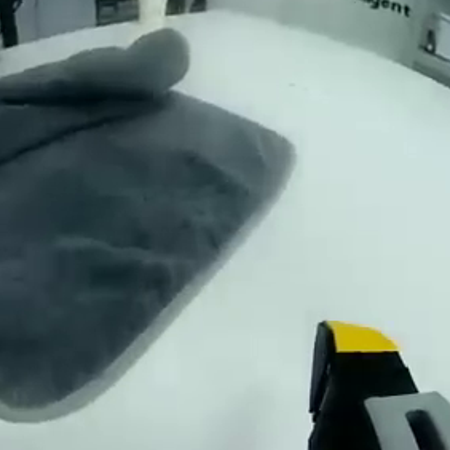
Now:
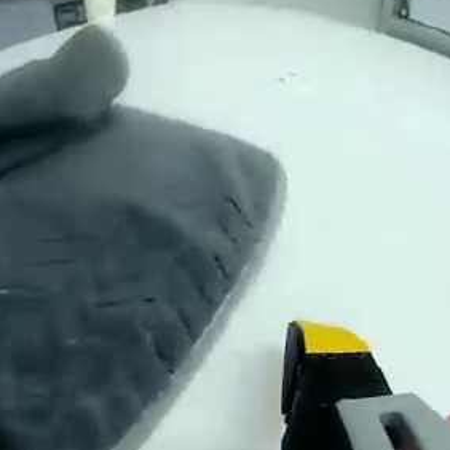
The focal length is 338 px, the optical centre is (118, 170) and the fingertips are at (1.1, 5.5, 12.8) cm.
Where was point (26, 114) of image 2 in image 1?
[116, 83]
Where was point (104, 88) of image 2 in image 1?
[174, 72]
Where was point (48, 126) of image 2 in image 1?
[129, 95]
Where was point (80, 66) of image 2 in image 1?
[161, 51]
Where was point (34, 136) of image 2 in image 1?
[117, 101]
